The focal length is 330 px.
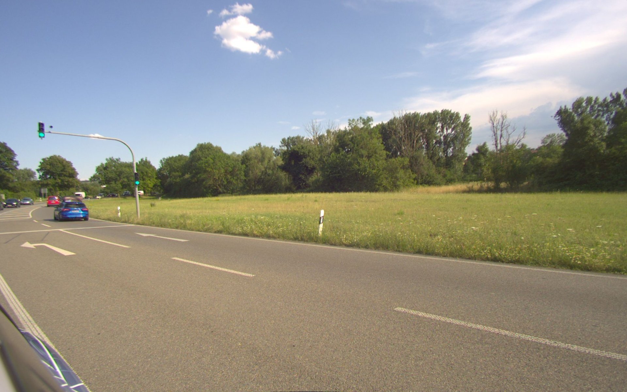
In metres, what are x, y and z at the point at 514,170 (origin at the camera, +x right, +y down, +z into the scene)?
(24.07, -2.77, 38.03)

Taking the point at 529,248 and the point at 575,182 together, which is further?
the point at 575,182

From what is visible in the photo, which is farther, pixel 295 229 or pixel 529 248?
pixel 295 229

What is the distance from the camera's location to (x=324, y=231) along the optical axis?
10821 millimetres

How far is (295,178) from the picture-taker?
255ft

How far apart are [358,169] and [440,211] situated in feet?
134

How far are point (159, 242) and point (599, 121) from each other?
137ft

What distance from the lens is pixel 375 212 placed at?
1525cm

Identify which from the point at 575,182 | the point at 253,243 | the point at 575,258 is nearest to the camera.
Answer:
the point at 575,258

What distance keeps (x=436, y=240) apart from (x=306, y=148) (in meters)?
71.0

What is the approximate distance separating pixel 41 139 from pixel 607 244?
84.7ft

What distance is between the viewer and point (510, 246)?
759 cm

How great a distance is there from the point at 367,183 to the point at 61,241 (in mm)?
47345

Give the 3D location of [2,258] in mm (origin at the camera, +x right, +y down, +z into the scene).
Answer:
(-8025, 1632, 8542)

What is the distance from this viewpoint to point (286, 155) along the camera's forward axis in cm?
7749

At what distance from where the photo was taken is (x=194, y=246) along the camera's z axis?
10106mm

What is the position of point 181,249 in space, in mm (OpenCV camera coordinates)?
(-3780, 1561, 9668)

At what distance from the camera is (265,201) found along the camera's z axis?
94.9 ft

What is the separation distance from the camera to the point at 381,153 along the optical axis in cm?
5472

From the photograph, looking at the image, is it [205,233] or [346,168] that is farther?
[346,168]

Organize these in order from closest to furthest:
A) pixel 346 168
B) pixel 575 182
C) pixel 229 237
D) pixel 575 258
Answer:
pixel 575 258 < pixel 229 237 < pixel 575 182 < pixel 346 168

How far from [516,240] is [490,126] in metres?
77.2

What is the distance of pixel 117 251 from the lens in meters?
9.37
